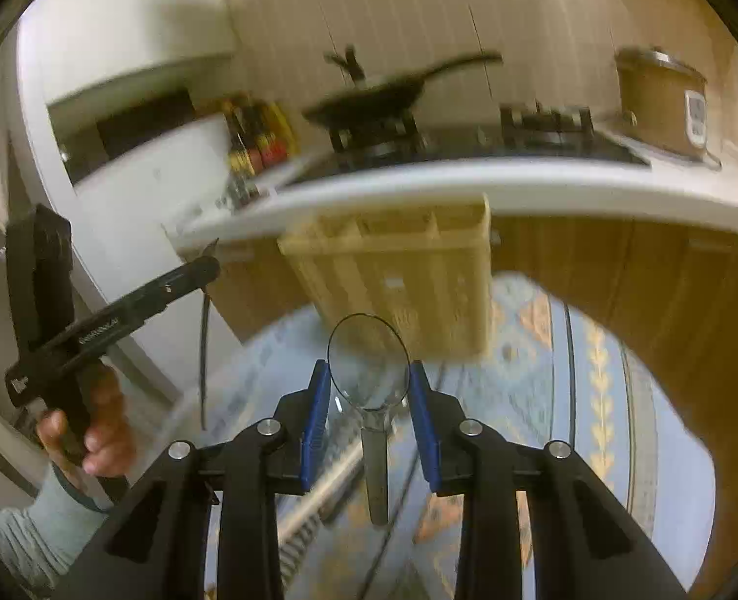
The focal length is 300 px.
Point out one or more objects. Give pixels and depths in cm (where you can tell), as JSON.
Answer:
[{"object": "beige utensil holder", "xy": [397, 263], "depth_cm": 22.7}, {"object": "glass table", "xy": [566, 371]}, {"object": "shiny metal spoon", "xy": [375, 468], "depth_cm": 11.5}]

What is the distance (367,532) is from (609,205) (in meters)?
0.469

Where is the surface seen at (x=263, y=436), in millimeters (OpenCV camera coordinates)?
(-29, 38, 73)

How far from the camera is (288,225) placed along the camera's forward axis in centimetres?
51.2

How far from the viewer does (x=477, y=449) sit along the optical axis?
2.69 inches

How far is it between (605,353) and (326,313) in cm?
29.8

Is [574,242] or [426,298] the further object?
[574,242]

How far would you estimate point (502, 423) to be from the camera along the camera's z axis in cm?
22.3

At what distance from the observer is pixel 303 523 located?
20.2 cm

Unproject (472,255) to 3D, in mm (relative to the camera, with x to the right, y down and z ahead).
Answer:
(72, -31, 200)

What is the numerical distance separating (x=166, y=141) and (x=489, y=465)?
3.050ft

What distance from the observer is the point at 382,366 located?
0.420 feet

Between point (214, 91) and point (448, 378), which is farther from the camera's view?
point (214, 91)

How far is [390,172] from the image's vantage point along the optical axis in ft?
1.529

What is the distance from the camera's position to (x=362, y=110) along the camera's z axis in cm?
53.1

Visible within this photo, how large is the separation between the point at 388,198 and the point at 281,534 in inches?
16.88

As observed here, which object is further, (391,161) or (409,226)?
(391,161)

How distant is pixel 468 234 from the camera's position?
0.190 metres
